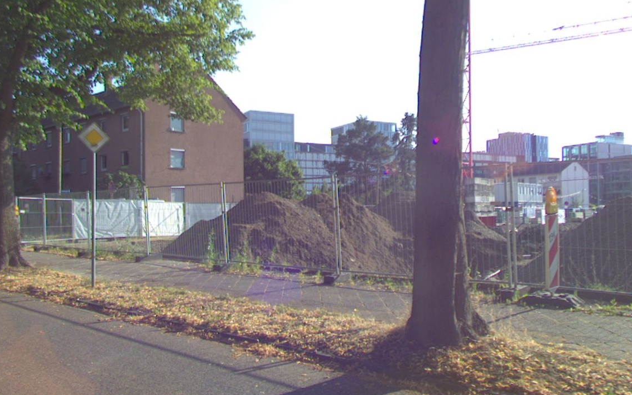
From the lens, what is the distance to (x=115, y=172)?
142ft

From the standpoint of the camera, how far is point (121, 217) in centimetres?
2766

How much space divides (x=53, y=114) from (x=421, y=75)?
12344 millimetres

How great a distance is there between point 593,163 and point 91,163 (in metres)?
44.4

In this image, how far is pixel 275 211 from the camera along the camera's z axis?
22.3 m

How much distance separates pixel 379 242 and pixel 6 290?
1463 cm

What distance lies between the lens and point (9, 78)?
11953 millimetres

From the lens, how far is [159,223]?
29.9 m

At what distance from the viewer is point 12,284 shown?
11374 mm

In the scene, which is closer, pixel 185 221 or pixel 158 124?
pixel 185 221

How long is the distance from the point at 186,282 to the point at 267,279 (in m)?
1.64

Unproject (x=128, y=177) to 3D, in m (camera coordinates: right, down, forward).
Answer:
(-13.04, -1.36, 38.91)

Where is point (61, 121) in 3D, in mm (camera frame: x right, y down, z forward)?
(-6728, -1958, 14830)

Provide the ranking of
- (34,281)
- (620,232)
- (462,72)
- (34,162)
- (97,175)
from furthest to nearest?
(34,162) > (97,175) > (620,232) > (34,281) > (462,72)

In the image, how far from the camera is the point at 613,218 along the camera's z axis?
16.0 m

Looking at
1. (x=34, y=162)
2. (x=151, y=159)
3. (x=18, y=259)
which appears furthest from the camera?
(x=34, y=162)

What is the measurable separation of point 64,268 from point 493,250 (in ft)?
53.6

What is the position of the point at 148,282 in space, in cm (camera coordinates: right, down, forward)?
(-340, 166, 1131)

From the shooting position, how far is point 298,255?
2025 centimetres

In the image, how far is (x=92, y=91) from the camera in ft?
52.4

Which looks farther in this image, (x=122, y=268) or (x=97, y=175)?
(x=97, y=175)

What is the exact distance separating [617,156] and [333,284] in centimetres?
512

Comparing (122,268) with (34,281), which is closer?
(34,281)
